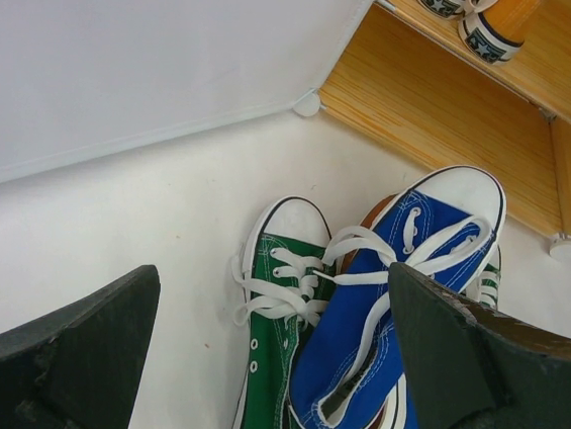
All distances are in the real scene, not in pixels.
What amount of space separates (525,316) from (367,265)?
30.1 centimetres

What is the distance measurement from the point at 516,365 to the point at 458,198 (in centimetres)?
26.8

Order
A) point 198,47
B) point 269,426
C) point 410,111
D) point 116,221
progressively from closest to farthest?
point 269,426 → point 198,47 → point 116,221 → point 410,111

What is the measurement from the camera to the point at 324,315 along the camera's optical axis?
0.957 feet

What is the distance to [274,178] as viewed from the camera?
436 millimetres

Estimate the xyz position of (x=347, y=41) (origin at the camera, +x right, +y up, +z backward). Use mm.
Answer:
(62, 173, -399)

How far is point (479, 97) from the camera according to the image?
2.029 feet

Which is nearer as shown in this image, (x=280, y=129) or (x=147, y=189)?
(x=147, y=189)

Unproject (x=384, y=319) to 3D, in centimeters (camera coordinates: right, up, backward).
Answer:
(6.6, -7.0, -26.5)

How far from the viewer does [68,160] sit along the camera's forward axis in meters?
0.334

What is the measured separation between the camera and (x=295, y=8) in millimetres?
317

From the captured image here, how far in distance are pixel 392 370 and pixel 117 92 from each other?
27.5cm

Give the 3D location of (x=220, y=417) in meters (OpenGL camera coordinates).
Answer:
(-0.051, -0.161, -0.307)

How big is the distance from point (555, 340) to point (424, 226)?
9.30 inches

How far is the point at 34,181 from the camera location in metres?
0.341

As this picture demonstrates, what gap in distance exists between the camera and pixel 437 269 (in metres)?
0.275

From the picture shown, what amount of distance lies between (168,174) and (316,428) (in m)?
0.270

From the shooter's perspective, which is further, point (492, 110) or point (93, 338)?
point (492, 110)

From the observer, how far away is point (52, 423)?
7.6cm

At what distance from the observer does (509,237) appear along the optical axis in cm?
52.8

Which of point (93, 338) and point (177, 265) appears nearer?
point (93, 338)

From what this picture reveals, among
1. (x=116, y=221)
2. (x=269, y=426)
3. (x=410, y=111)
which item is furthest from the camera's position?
(x=410, y=111)
